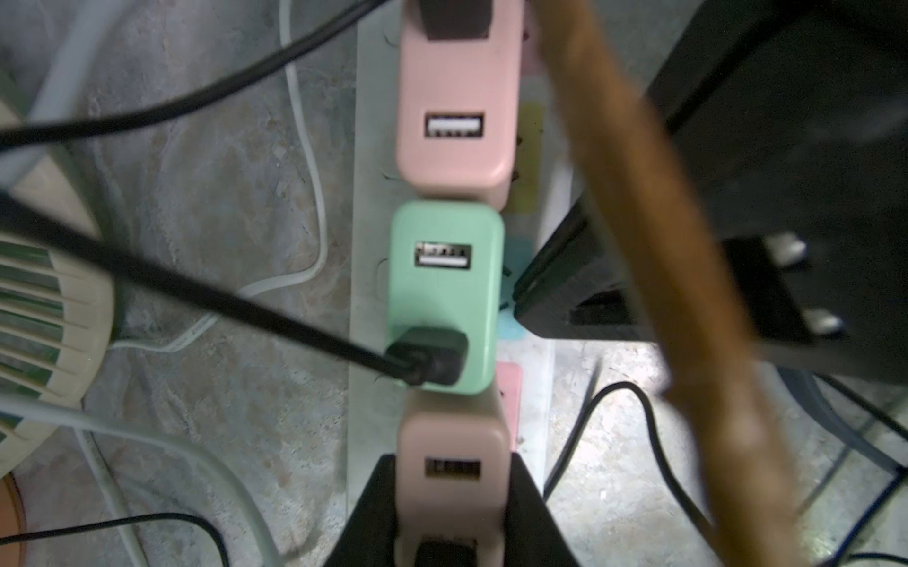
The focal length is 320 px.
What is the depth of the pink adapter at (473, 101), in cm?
6.7
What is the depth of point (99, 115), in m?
0.15
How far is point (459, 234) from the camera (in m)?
0.07
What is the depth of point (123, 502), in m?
0.18
